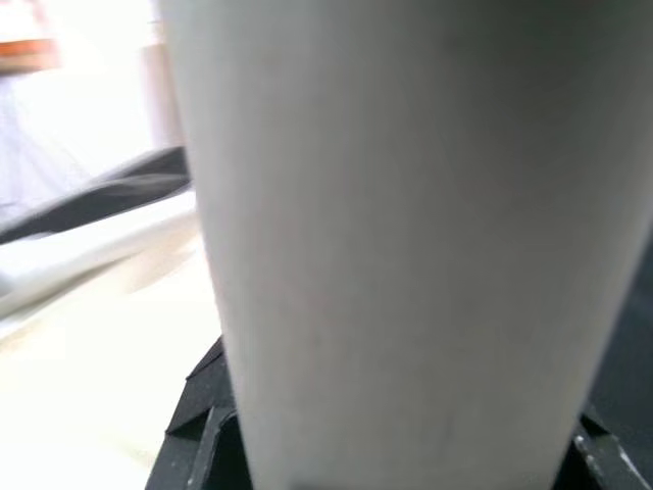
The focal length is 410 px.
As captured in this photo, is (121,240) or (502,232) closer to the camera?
(502,232)

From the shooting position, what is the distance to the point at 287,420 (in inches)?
2.38

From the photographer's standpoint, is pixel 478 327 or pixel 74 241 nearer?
pixel 478 327

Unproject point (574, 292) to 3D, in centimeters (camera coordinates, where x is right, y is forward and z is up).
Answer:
(2.9, 4.9, -0.6)

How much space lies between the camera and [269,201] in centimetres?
4.7

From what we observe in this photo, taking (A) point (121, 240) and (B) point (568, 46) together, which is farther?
(A) point (121, 240)

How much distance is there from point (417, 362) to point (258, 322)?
21 millimetres

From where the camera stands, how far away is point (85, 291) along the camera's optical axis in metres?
0.322

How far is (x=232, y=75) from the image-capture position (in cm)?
4.3

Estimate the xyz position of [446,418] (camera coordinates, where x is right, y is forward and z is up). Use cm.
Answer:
(1.6, 5.6, -2.4)

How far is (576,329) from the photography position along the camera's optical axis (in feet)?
0.170

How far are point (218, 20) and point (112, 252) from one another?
360 millimetres

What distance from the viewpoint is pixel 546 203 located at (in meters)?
0.043

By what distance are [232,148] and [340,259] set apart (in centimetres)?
1.7

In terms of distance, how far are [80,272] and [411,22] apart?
0.360m

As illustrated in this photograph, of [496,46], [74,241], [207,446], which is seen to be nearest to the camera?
[496,46]

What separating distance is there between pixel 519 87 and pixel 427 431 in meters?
0.044

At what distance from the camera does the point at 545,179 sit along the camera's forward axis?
0.137 ft

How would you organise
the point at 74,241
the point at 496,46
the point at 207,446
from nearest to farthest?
the point at 496,46
the point at 207,446
the point at 74,241

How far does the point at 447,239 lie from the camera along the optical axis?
44 mm

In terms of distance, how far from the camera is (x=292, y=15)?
0.125 ft

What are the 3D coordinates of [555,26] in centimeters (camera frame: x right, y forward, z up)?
(2.1, 3.7, 1.9)

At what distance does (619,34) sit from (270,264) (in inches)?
1.64
